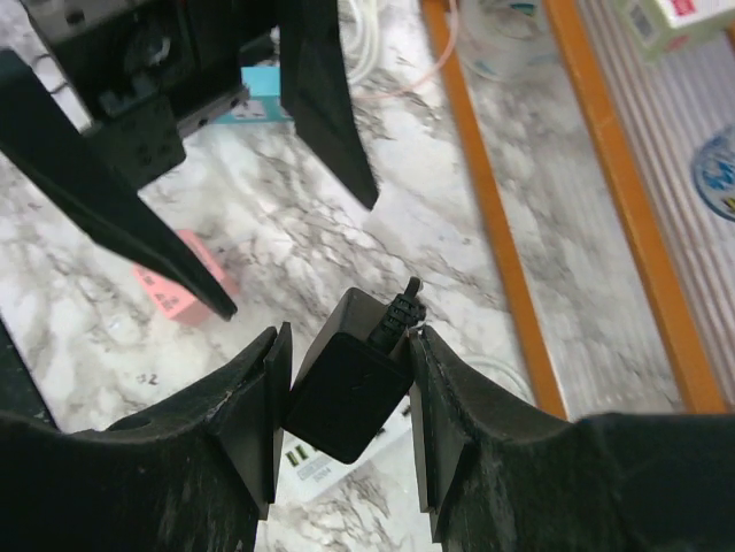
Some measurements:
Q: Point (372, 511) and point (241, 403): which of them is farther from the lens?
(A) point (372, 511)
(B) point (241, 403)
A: (A)
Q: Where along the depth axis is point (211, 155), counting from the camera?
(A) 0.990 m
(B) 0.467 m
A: (B)
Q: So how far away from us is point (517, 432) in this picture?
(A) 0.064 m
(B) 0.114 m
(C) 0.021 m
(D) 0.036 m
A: (A)
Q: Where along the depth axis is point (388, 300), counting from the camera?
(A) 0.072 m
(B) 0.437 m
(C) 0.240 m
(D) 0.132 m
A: (B)
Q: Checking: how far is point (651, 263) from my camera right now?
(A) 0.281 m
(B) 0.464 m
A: (A)
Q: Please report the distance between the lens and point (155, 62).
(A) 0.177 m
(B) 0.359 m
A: (A)
